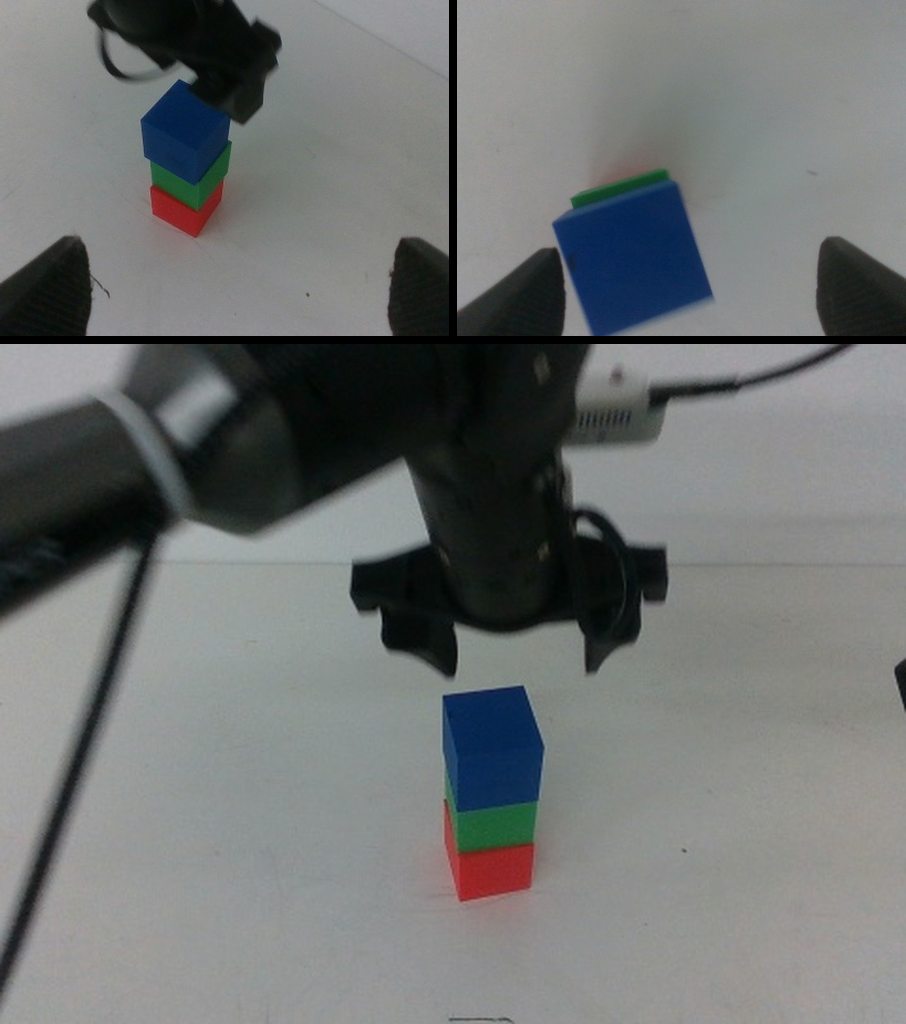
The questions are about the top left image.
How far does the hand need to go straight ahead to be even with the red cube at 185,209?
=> Approximately 29.3 centimetres.
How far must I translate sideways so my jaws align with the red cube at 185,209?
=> Left: 3.4 centimetres.
